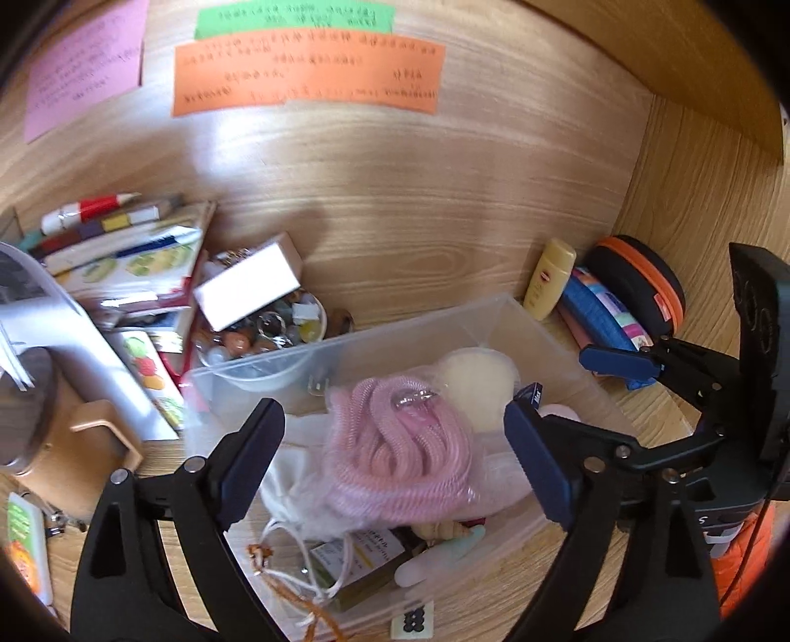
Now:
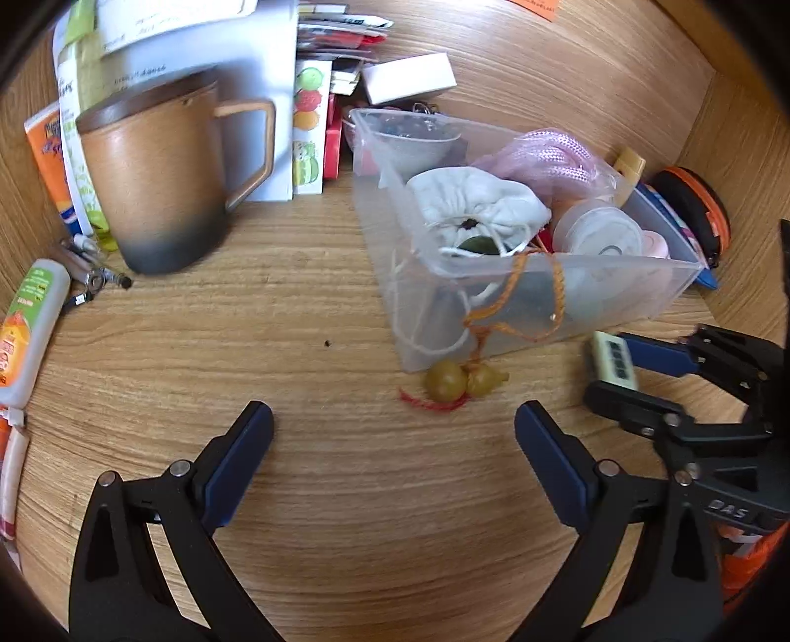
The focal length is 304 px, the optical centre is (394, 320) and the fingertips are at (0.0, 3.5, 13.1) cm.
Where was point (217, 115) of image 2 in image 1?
[75, 431]
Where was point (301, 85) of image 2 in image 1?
[132, 353]
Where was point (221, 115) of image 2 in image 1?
[78, 430]
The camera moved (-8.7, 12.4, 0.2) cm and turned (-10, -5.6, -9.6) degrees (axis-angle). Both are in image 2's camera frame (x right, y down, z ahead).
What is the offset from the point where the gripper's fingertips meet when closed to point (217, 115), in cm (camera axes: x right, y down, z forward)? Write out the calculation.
Same point in image 1: (75, 431)
Lens distortion: too large to triangulate
Depth by eye ≈ 11.3 cm
Right of the camera ≈ -9.4 cm
Down from the camera ≈ -10.9 cm
Offset = (right, down, depth) − fingertips = (-9.4, -10.9, 11.3) − (0.0, 3.5, 13.1) = (-9.4, -14.4, -1.8) cm
Between the fingers? no
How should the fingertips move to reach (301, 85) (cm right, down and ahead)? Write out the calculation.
Same point in image 1: (132, 353)
Lens distortion: too large to triangulate
Depth by eye ≈ 14.8 cm
Right of the camera ≈ -6.1 cm
Down from the camera ≈ -15.4 cm
Offset = (right, down, depth) − fingertips = (-6.1, -15.4, 14.8) − (0.0, 3.5, 13.1) = (-6.1, -18.9, 1.7) cm
Between the fingers? no
